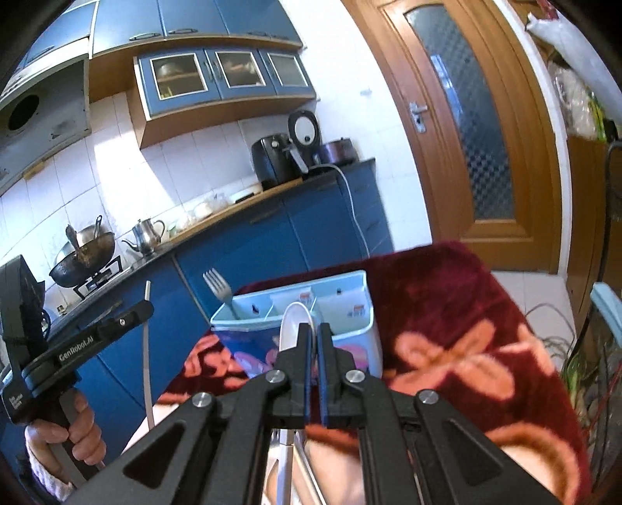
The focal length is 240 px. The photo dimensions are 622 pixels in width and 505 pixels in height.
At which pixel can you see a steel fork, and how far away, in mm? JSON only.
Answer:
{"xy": [219, 286], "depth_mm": 312}

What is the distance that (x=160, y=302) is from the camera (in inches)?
23.66

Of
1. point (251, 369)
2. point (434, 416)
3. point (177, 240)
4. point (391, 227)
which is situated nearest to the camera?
point (434, 416)

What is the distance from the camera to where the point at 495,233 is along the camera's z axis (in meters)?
1.04

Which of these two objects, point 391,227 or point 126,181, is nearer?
point 126,181

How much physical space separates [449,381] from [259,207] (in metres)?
0.79

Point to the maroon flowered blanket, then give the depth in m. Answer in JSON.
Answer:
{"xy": [447, 311], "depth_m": 0.293}

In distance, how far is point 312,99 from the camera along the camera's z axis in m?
1.32

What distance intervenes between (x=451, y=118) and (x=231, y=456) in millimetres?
1394

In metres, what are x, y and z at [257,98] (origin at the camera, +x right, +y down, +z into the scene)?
(-0.285, -0.900, 0.996)

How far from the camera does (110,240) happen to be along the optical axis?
2.003 ft

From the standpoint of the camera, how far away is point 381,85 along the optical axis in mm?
1021

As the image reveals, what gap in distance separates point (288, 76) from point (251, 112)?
1.107 feet

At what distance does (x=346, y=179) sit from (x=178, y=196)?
0.89 metres

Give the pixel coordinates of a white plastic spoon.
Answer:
(292, 324)

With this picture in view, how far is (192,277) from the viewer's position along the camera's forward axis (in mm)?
673

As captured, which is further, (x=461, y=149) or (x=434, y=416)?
(x=461, y=149)

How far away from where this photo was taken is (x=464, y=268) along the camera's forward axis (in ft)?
1.17

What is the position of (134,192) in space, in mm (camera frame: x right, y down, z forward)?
(-866, -377, 881)

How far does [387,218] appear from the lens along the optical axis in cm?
150.5
